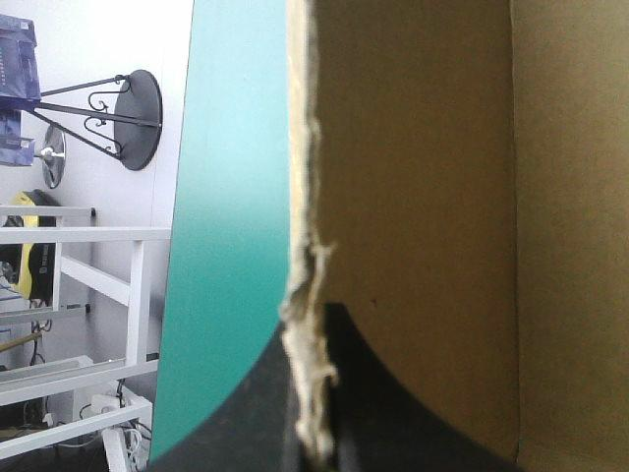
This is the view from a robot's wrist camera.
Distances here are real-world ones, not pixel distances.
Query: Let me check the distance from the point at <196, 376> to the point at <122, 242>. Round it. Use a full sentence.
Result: As the crow flies, the point at <196, 376> to the point at <122, 242> is 2.2 metres.
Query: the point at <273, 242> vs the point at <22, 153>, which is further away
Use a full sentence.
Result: Of the two, the point at <273, 242> and the point at <22, 153>, the farther is the point at <22, 153>.
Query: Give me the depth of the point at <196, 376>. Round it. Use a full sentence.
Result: The point at <196, 376> appears at a camera distance of 0.5 metres.
